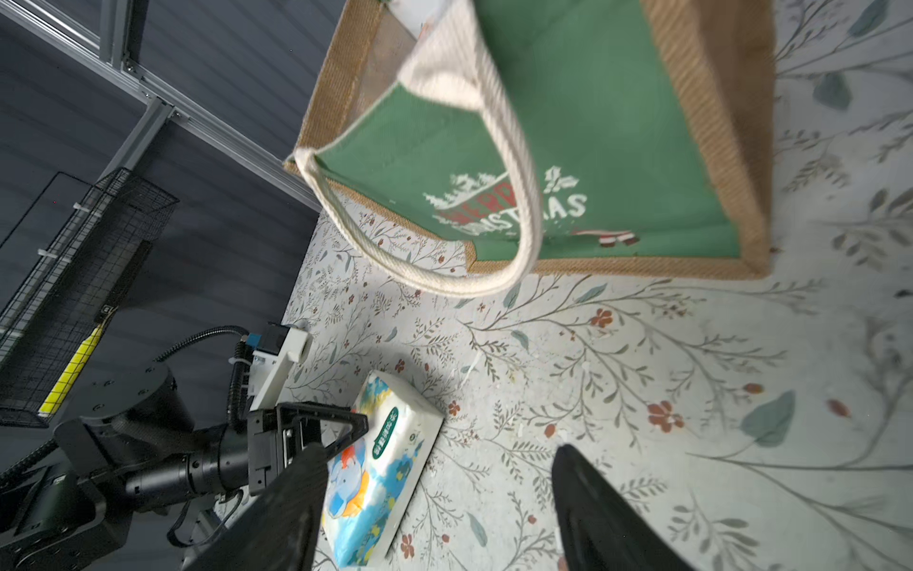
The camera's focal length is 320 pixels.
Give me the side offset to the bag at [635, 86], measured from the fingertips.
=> right by 7.1 centimetres
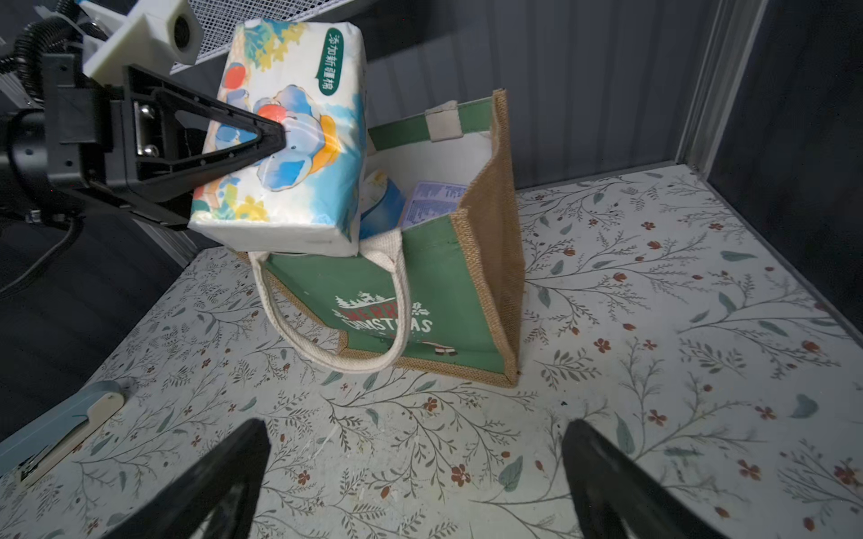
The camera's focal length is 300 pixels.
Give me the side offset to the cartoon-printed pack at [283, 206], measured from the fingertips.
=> left by 8.4 centimetres
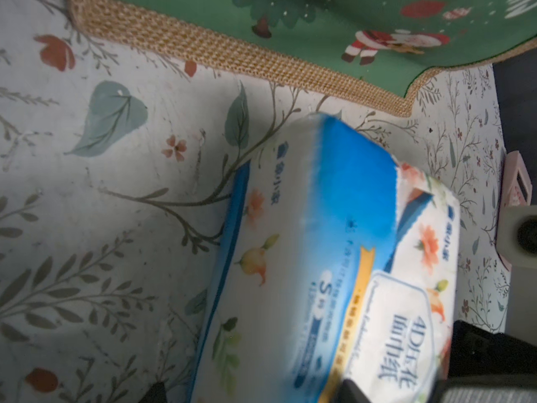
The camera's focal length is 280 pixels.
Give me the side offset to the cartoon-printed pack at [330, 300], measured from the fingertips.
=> right by 2.4 centimetres
